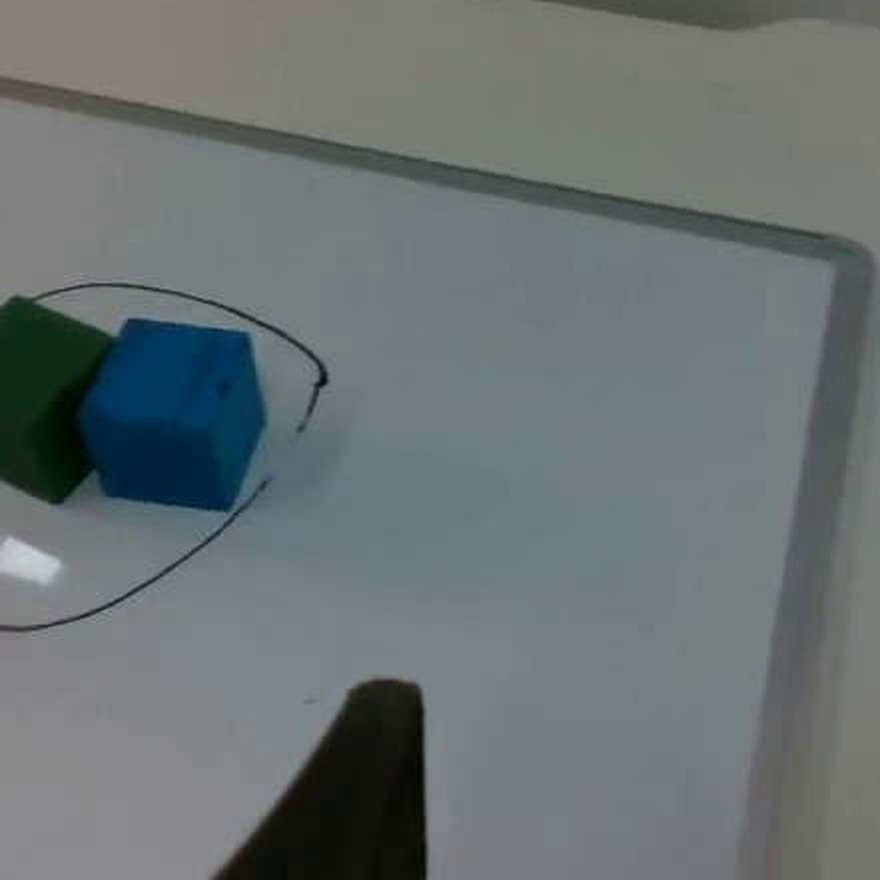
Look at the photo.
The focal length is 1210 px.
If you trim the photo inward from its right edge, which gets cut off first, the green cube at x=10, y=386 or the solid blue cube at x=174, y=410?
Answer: the solid blue cube
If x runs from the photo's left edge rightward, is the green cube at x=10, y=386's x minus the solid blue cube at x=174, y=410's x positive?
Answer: no
